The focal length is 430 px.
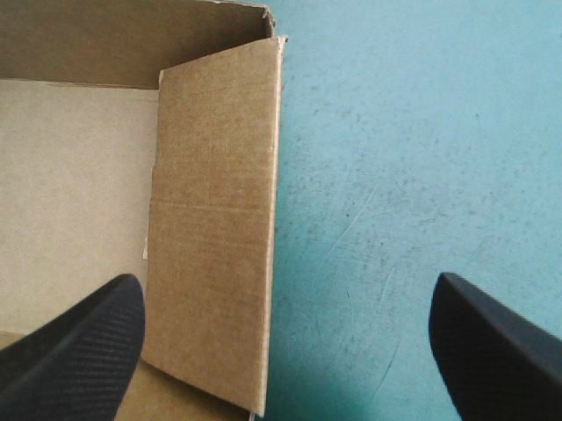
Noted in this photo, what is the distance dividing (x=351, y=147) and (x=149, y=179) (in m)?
0.144

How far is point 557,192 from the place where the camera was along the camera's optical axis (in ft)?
1.005

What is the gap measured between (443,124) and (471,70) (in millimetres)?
45

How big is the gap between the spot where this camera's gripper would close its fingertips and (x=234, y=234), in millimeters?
78

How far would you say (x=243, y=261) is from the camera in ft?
0.624

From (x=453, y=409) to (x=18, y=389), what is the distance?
0.984 ft

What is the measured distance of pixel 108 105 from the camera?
308 millimetres

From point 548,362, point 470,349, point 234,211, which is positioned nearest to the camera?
point 548,362

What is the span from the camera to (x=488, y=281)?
0.302 m

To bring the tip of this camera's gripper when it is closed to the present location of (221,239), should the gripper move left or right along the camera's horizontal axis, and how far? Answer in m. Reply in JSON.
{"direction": "left", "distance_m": 0.028}

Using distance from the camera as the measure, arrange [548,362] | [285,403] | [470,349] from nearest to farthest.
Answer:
[548,362]
[470,349]
[285,403]

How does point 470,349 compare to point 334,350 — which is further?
point 334,350

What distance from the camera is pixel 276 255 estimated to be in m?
0.302

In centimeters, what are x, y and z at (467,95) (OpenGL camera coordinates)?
(13.3, 6.8, -31.1)

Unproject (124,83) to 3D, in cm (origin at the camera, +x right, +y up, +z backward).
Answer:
(-10.8, 7.4, -30.2)

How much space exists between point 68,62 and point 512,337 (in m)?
0.280

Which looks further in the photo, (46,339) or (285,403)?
(285,403)

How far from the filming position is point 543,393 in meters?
0.073

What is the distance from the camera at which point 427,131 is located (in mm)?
309

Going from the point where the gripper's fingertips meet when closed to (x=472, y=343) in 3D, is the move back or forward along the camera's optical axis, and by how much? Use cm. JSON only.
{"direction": "back", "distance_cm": 2.4}

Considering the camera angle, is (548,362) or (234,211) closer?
(548,362)

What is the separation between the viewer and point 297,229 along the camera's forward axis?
0.304m

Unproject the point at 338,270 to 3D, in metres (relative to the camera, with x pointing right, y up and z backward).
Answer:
(0.041, -0.056, -0.302)

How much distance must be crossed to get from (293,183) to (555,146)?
0.610 ft

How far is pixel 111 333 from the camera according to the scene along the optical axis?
0.101 metres

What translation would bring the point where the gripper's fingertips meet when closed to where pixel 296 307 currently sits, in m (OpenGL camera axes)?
(0.010, -0.049, -0.177)

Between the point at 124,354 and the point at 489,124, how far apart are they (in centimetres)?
28.8
